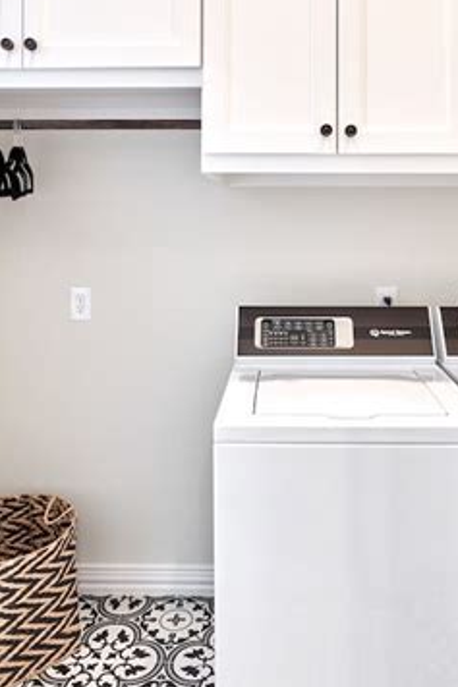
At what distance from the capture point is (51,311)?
234 centimetres

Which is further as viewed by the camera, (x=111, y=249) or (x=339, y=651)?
(x=111, y=249)

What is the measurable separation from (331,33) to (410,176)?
45 centimetres

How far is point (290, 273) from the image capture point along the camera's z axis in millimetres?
2248

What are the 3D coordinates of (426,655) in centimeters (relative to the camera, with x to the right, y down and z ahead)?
(42, 64, 160)

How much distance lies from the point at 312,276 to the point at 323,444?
0.83 meters

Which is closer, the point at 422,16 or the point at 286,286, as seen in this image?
the point at 422,16

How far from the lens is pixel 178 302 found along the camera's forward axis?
7.54 ft

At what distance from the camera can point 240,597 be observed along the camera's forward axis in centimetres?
160

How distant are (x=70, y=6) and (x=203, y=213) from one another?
0.77 metres

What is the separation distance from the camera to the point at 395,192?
217 centimetres

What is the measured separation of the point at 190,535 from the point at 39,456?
21.7 inches

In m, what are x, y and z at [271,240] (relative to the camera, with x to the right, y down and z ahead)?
(0.14, -0.33, 2.23)

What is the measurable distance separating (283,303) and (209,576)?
3.01 ft

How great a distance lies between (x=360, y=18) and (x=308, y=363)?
3.21 feet

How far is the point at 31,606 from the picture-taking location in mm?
2070

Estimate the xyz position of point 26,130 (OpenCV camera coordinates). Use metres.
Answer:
(-0.60, -0.64, 2.07)

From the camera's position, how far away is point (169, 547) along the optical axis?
245cm

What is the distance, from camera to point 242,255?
2251 millimetres

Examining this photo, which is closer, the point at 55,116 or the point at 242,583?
the point at 242,583

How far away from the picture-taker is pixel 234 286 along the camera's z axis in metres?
2.27
